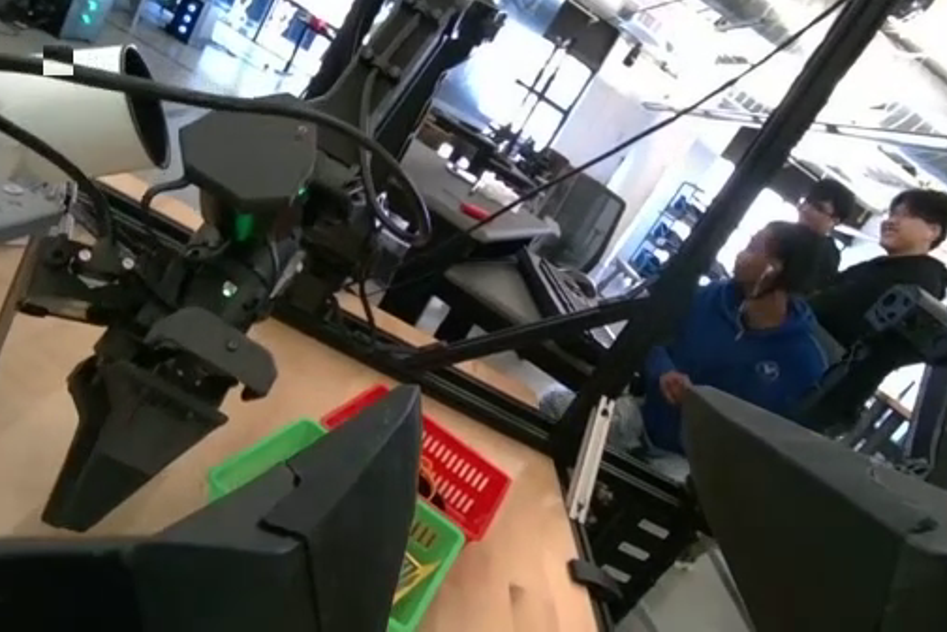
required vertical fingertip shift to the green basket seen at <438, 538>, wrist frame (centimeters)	25 down
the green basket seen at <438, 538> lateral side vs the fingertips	left
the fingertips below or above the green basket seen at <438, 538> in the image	above
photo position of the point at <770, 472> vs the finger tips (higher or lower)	lower
